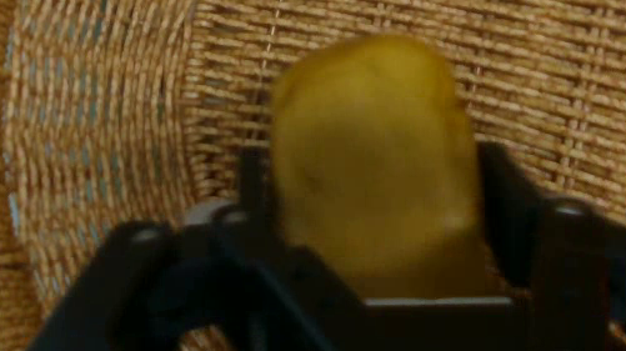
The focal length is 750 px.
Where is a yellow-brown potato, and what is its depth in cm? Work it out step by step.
Position in the image: (374, 148)
Edge pixels: (275, 178), (476, 161)
Span in the image = sqrt((476 - 275)^2 + (178 - 161)^2) = 202 px
Actual span: about 4.6 cm
Distance from the camera = focal length * actual span / span in the image = 750 * 4.6 / 202 = 17.1 cm
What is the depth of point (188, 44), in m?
0.243
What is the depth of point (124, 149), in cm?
23.3
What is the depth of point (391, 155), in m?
0.170
